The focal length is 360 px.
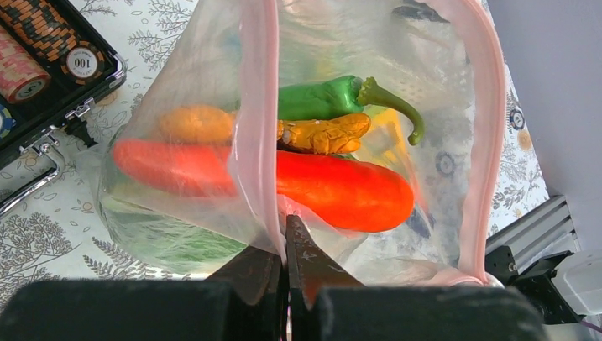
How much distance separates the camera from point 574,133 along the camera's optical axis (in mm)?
667

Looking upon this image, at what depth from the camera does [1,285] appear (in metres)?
0.30

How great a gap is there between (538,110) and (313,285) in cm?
78.0

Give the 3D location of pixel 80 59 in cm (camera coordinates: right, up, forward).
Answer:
(-20.7, 10.4, 33.1)

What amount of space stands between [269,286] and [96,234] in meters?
0.32

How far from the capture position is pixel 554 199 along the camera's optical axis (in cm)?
71.3

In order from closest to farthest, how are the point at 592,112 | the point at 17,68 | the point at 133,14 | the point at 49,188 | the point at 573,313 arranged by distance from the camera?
the point at 17,68, the point at 49,188, the point at 133,14, the point at 573,313, the point at 592,112

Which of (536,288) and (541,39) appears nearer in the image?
(536,288)

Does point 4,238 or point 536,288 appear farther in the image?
point 536,288

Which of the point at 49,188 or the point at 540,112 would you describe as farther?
the point at 540,112

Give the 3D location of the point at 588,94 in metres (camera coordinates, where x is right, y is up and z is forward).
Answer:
(0.493, 0.131, 0.631)

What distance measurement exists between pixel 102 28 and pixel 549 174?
2.593 feet

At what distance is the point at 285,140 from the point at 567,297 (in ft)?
1.39

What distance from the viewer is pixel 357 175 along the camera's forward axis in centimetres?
18.1

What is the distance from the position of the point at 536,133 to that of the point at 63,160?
0.78 m

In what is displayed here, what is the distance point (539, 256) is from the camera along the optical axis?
651 mm

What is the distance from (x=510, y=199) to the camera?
25.21 inches

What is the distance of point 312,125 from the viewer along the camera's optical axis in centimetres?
19.1

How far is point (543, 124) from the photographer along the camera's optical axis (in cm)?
70.0

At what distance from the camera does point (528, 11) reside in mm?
662

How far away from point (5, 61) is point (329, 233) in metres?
0.30

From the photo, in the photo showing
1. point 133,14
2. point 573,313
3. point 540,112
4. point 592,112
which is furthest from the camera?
point 540,112

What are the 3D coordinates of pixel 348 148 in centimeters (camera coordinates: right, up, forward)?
(2.5, 1.2, 19.4)
